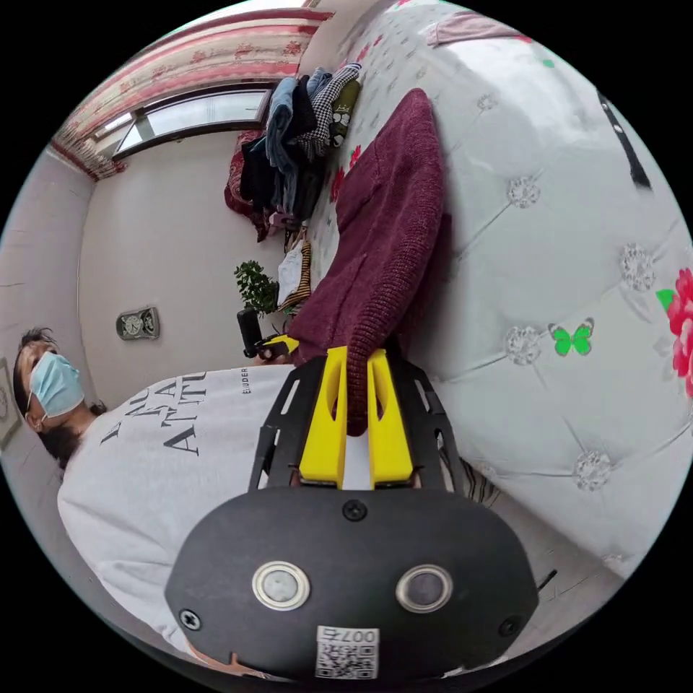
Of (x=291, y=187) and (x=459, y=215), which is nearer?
(x=459, y=215)

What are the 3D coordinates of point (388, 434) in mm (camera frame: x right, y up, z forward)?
(16, -30, 69)

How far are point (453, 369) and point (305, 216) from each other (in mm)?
1007

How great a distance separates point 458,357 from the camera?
17.7cm

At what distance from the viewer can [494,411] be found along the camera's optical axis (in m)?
0.139

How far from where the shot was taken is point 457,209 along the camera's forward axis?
0.155m

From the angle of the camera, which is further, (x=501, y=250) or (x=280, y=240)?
(x=280, y=240)

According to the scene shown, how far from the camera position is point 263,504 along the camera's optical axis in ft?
0.145

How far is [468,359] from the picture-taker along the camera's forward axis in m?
0.165

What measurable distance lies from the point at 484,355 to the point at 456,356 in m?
0.031

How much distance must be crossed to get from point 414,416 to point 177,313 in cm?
178.5

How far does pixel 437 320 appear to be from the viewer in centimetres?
19.9

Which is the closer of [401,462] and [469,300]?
[401,462]

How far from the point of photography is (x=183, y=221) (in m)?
1.104

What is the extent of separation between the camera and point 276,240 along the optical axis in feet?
4.726

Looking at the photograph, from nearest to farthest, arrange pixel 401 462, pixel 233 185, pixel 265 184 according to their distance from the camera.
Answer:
pixel 401 462 → pixel 265 184 → pixel 233 185

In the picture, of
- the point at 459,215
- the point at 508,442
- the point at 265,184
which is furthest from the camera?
the point at 265,184

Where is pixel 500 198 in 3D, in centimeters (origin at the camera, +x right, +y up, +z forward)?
(13.1, 12.8, 11.0)

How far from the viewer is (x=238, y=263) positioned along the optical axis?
4.517 feet

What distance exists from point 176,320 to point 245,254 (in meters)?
0.750

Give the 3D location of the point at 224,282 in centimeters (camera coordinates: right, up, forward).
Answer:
(-93.7, 53.4, 136.0)

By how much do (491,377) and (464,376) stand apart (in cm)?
2.9
